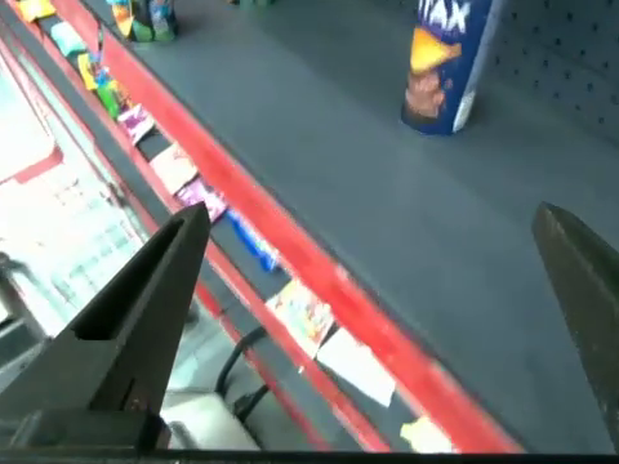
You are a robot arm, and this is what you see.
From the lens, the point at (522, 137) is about 39.7 centimeters away.
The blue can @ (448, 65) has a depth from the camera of 32.6 centimeters.
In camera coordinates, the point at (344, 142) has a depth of 40.3 centimeters.
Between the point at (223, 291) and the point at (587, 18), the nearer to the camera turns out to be the point at (587, 18).
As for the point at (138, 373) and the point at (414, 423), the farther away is the point at (414, 423).
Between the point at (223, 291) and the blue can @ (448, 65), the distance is 98.9 centimeters.
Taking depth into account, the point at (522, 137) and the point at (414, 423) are 46.4 centimeters apart.
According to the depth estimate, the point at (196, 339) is 123.8 centimeters from the camera.
